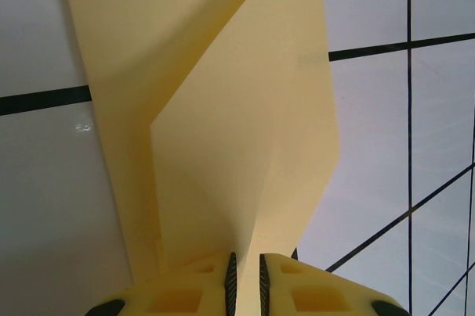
In the wrist view, how should the gripper be shifted to sit in line with the yellow paper sheet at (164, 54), in centimetres?
Answer:
left 2.5 and up 5.8
